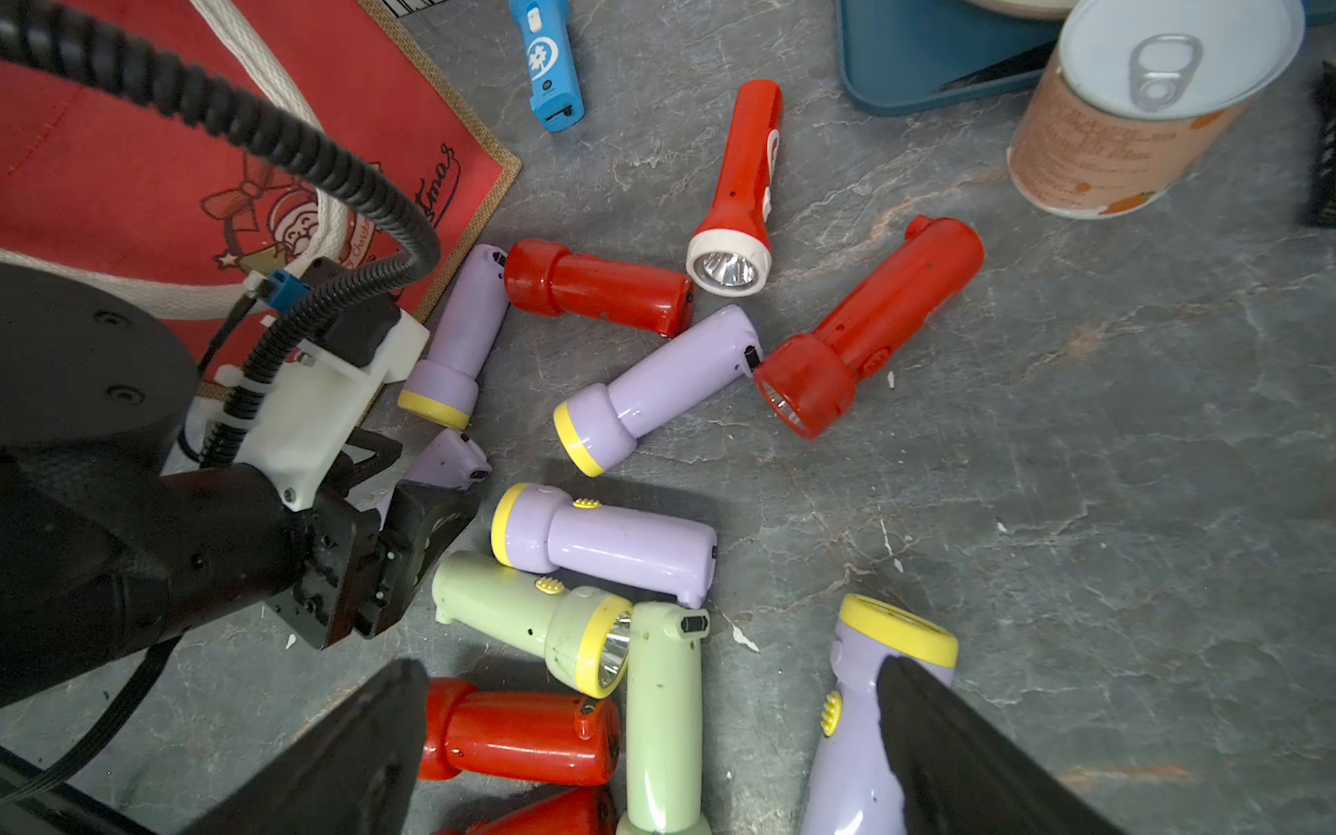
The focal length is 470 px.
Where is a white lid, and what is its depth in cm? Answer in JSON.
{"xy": [1128, 108], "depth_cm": 18.9}
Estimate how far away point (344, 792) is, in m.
0.072
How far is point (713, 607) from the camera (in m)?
0.254
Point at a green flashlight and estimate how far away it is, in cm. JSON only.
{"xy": [660, 717], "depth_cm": 21.6}
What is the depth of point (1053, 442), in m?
0.221
